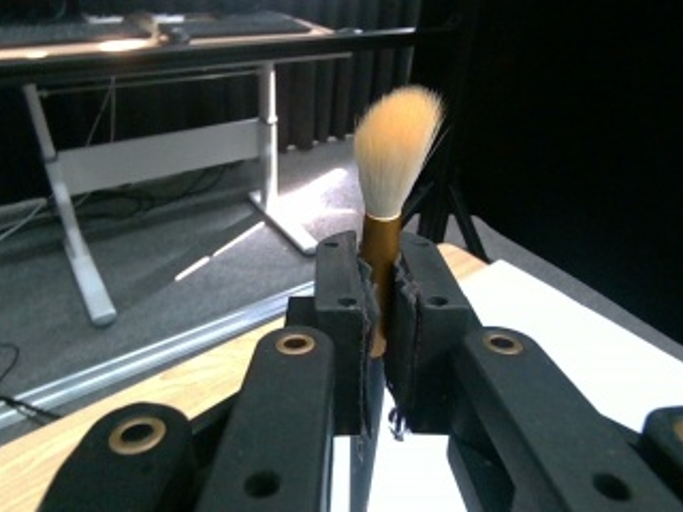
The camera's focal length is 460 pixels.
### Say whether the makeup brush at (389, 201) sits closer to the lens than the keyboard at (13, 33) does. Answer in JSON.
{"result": true}

